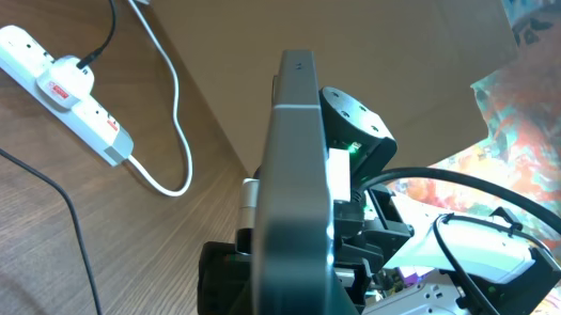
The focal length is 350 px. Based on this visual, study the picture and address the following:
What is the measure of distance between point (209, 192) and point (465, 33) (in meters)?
0.740

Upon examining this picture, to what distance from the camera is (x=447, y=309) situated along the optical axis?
1.378 ft

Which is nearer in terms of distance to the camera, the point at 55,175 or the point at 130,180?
the point at 55,175

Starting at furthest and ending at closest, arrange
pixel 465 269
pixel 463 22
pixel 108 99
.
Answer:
pixel 463 22 > pixel 108 99 > pixel 465 269

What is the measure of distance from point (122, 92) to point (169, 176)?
0.550 ft

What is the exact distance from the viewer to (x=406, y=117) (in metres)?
0.932

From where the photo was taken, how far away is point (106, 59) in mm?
614

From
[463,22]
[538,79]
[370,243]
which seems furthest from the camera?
[538,79]

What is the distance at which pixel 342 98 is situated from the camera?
25.3cm

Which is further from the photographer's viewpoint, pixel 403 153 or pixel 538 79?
pixel 538 79

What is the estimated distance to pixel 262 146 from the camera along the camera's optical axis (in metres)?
0.990

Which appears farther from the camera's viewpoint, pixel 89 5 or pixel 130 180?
pixel 89 5

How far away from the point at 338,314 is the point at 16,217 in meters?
0.388

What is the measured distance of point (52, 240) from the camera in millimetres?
365

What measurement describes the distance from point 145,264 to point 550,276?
1.579 ft

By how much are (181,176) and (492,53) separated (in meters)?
0.823

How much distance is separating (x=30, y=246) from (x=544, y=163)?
3233mm

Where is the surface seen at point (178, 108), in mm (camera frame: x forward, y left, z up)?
(792, 230, 111)

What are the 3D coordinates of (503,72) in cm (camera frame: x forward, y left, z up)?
(248.8, -165.0, 63.2)

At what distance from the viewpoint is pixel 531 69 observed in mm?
2459

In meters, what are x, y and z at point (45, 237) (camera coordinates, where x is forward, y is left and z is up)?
(0.358, 0.240, -0.082)

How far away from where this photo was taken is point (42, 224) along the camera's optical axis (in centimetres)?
36.3

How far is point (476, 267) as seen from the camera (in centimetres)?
35.1
